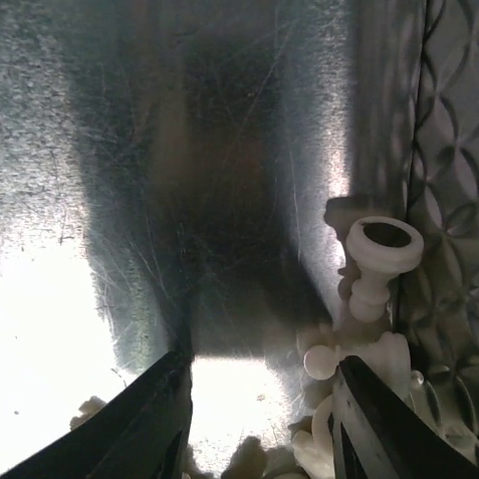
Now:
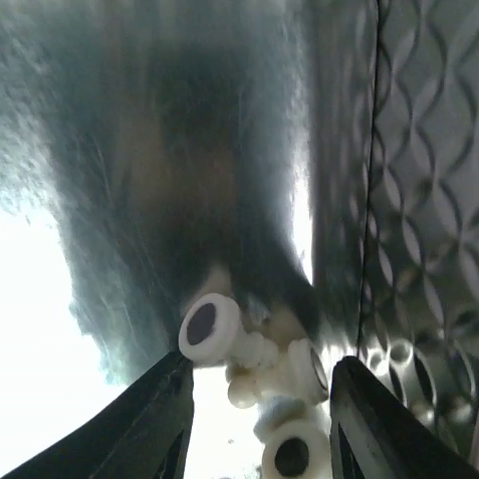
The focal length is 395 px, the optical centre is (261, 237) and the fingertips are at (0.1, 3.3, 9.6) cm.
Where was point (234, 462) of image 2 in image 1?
[264, 417]
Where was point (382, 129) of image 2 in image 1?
[433, 53]
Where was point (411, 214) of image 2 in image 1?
[466, 143]
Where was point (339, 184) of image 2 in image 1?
[381, 119]
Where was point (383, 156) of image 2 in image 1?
[433, 84]
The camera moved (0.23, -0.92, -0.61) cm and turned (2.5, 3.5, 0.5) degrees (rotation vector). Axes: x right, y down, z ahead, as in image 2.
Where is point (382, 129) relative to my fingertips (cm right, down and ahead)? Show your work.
Match in image 1: (433, 53)
Lens distortion: small
With the camera's turn undone = (433, 53) rotated by (-2.5, -3.5, -0.5) degrees = (401, 76)
Shift in y = 76 - 129 = -53 px
Pixels from centre = 76 - 237 = -161 px
Depth = (focal length × move down - pixels from centre × move ahead) / shift = (395 × (-0.92) - (-161) × (-0.61)) / (-53) = (-363.4 - 98.21) / (-53) = -461.61 / (-53) = 8.7 cm
Right of the camera = (x - centre x) × depth / focal length = (382 - 261) × 8.7 / 395 = 2.7 cm
Down from the camera = (y - centre y) × depth / focal length = (129 - 237) × 8.7 / 395 = -2.4 cm
From the fingertips = (right, down, depth) - fingertips = (2.7, -2.4, 8.7) - (0.1, 3.3, 9.6) = (2.6, -5.7, -0.9) cm
Would closing now pinch that exact spot? no
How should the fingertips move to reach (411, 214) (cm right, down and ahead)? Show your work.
Match in image 1: (466, 143)
Lens distortion: small
With the camera's turn undone = (466, 143) rotated by (-2.5, -3.5, -0.5) degrees = (434, 162)
Shift in y = 162 - 214 = -52 px
Pixels from centre = 162 - 237 = -75 px
Depth = (focal length × move down - pixels from centre × move ahead) / shift = (395 × (-0.92) - (-75) × (-0.61)) / (-52) = (-363.4 - 45.75) / (-52) = -409.15 / (-52) = 7.9 cm
Right of the camera = (x - centre x) × depth / focal length = (411 - 261) × 7.9 / 395 = 3.0 cm
Down from the camera = (y - centre y) × depth / focal length = (214 - 237) × 7.9 / 395 = -0.5 cm
From the fingertips = (right, down, depth) - fingertips = (3.0, -0.5, 7.9) - (0.1, 3.3, 9.6) = (2.9, -3.8, -1.7) cm
Would closing now pinch that exact spot? no
